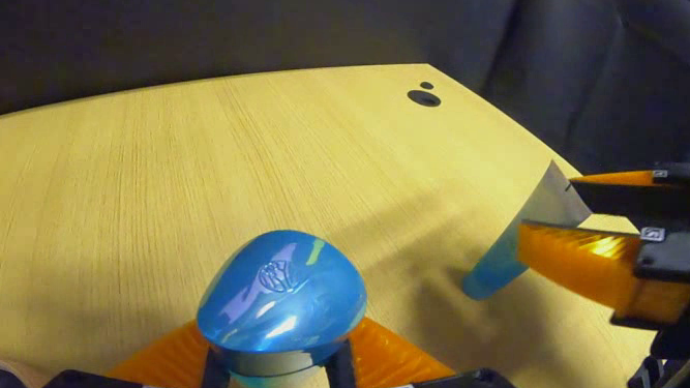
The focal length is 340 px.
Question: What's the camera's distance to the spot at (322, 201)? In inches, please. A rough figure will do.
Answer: 12 inches.

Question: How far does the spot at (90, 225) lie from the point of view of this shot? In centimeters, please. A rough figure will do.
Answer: 23 centimeters.

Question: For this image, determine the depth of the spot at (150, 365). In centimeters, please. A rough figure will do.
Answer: 8 centimeters.

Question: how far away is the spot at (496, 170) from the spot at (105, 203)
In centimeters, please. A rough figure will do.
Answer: 44 centimeters.

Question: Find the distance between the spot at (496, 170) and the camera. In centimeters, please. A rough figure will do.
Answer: 40 centimeters.

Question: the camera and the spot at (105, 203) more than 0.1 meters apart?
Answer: Yes.

